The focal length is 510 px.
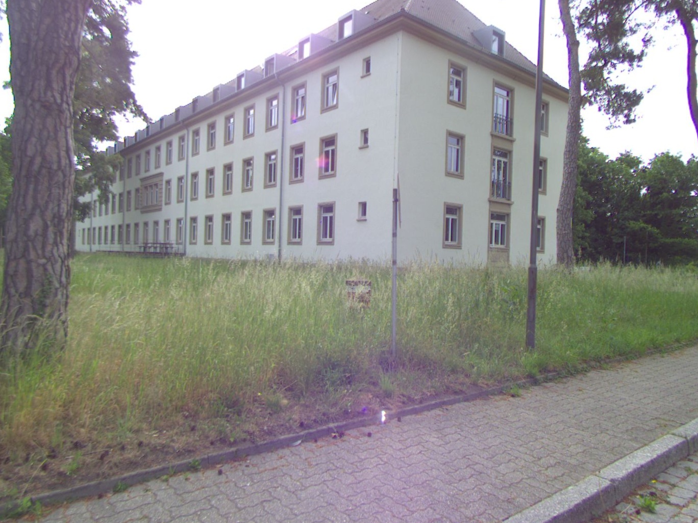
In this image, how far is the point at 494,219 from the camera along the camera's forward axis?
28.6 meters

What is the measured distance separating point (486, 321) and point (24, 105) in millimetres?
5732

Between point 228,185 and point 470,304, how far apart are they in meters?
32.0

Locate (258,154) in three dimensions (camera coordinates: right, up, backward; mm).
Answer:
(-5928, 6757, -32906)

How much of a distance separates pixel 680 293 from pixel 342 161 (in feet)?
57.7

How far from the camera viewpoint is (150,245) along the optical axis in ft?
159

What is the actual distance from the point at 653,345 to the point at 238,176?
3036 cm

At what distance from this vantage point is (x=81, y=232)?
70.4 meters

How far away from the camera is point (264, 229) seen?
1272 inches

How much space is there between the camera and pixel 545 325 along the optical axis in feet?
23.2

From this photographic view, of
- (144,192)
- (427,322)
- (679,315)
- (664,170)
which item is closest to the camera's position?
(427,322)

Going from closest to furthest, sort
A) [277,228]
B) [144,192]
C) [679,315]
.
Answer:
[679,315]
[277,228]
[144,192]

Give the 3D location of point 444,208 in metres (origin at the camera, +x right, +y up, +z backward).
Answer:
(4.73, 2.56, -25.47)

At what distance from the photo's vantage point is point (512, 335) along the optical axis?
6.62 metres

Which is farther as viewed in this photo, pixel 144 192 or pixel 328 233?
pixel 144 192

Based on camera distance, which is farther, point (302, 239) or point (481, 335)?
point (302, 239)

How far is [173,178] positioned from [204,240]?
28.3 ft

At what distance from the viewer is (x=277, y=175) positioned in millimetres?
31066

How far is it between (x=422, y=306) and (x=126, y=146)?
5321 cm

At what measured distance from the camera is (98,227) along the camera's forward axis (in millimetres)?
63694

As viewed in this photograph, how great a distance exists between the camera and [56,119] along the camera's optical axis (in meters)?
4.30

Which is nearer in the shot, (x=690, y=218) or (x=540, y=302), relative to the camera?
(x=540, y=302)

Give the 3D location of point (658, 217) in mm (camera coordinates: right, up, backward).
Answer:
(43070, 5837, -72328)
